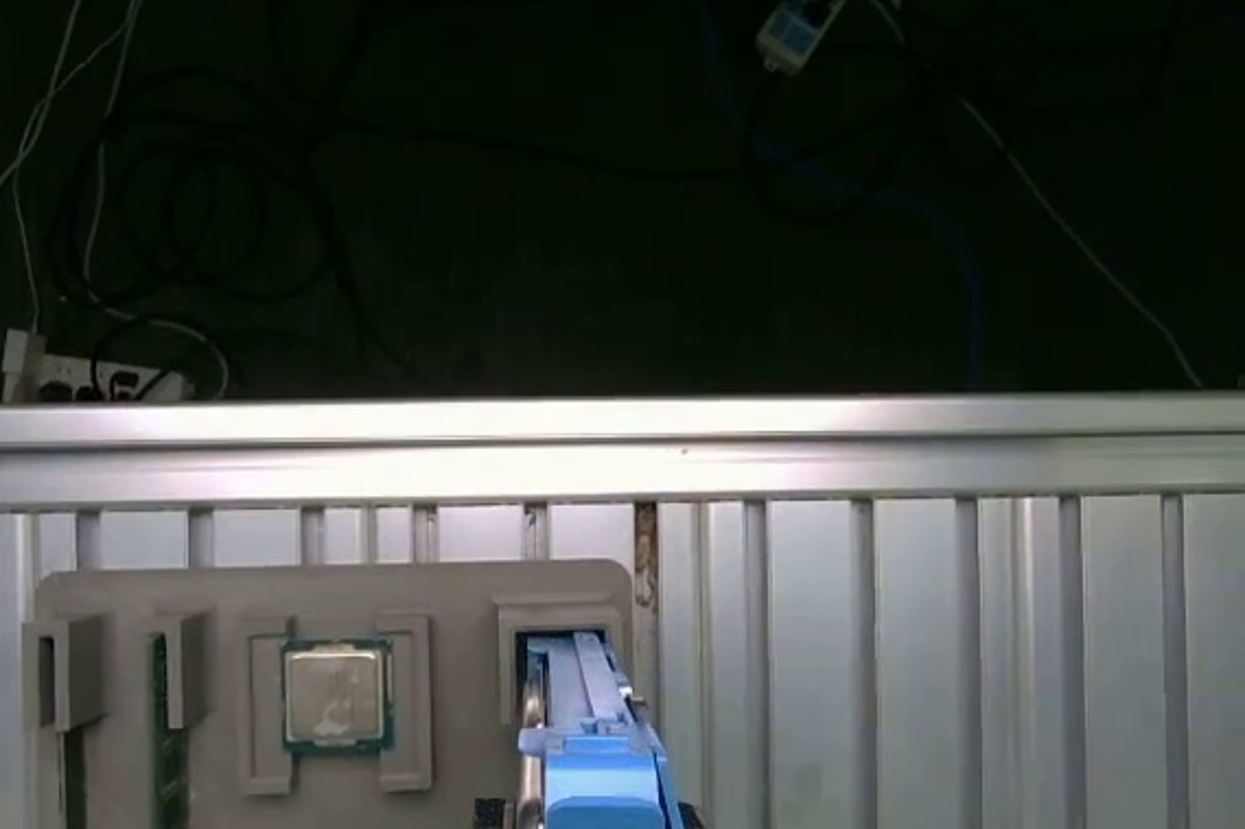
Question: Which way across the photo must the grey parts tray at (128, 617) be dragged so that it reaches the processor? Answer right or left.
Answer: right

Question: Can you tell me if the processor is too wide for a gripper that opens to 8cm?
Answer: No

